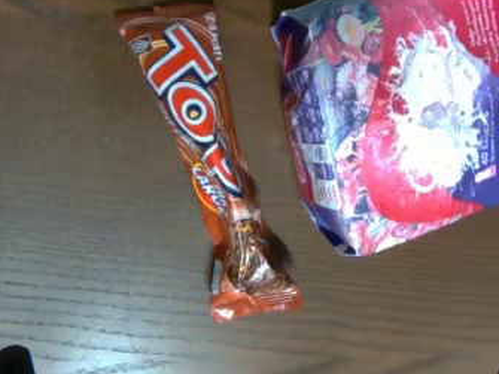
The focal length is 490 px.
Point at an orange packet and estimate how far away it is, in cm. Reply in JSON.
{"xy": [169, 33], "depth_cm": 23.4}
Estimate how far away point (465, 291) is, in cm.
34.8
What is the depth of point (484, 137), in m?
0.256
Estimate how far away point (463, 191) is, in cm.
26.0
